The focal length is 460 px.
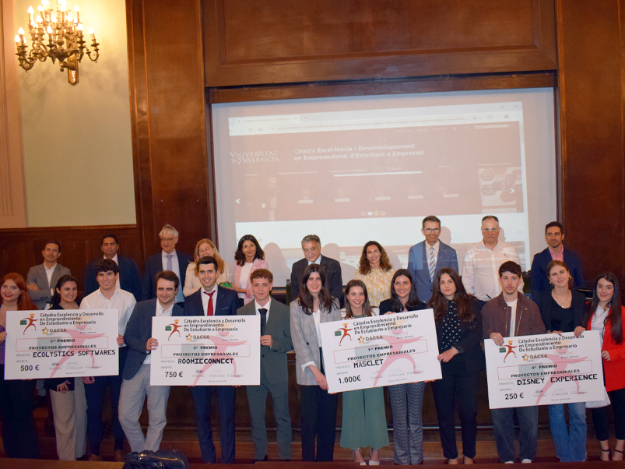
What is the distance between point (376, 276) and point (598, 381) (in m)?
1.81

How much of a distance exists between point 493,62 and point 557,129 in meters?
1.04

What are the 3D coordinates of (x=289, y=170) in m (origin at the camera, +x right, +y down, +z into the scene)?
(-0.27, -0.77, 5.54)

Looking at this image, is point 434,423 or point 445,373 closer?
point 445,373

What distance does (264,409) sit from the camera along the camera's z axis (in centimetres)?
354

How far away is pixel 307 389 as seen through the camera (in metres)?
3.29

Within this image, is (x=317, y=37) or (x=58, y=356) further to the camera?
(x=317, y=37)

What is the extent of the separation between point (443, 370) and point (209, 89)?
4.01m

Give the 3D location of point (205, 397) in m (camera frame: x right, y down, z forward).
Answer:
(-0.81, 1.23, 3.48)

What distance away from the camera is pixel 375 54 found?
17.1 feet

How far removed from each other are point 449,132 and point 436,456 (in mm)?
3427

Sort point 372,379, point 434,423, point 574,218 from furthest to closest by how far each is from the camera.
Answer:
point 574,218 → point 434,423 → point 372,379

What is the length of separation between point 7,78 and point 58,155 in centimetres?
118

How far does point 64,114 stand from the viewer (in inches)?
223

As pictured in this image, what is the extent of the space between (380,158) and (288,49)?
64.5 inches

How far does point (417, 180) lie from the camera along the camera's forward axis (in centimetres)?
545

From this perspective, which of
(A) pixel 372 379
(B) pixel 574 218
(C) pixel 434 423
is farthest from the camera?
(B) pixel 574 218

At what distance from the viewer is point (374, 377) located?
3.12 metres

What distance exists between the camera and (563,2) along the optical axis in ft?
16.6

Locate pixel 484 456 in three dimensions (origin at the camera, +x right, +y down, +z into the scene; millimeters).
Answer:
(1435, 1848, 3905)

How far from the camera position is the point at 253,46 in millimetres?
5325

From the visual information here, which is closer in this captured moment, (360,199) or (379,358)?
(379,358)

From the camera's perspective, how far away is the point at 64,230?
567 cm
